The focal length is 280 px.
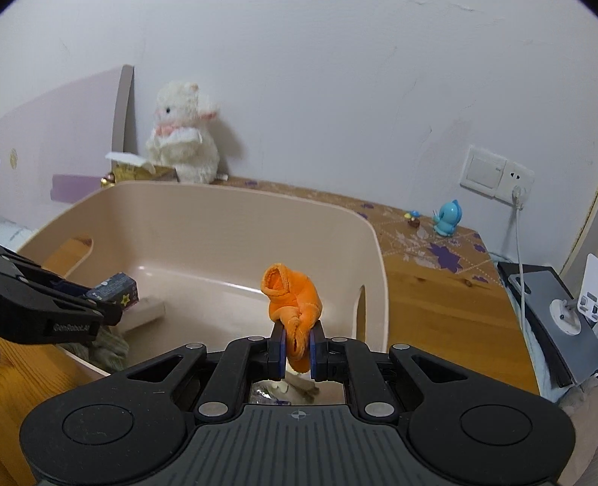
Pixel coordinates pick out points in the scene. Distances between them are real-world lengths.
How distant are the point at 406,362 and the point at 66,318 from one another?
0.167 metres

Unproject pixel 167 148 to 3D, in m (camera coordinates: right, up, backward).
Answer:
(-0.243, 0.180, -0.467)

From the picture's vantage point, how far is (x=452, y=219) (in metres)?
0.466

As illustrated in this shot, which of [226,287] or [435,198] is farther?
[435,198]

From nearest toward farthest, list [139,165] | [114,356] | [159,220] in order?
[114,356]
[159,220]
[139,165]

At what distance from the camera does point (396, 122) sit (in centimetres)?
48.3

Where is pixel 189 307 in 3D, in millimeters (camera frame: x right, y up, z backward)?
(-119, -68, -285)

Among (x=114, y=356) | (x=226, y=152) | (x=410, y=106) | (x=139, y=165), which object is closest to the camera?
(x=114, y=356)

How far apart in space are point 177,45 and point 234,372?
0.683m

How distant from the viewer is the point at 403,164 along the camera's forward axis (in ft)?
1.710

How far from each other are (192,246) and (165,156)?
0.276 m

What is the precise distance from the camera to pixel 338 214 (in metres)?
0.254

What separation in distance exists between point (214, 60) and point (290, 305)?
57.4 cm

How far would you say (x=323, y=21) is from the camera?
0.408 meters

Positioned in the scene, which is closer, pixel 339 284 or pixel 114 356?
pixel 114 356

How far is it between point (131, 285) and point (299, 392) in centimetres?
17.5

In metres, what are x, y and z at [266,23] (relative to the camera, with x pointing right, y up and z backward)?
(-0.064, 0.434, -0.430)

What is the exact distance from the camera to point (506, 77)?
1.185ft

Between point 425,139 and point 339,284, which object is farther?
point 425,139

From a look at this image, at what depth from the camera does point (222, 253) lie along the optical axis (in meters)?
0.303

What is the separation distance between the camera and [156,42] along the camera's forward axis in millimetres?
479

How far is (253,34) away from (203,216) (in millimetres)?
422

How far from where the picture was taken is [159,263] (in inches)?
12.71
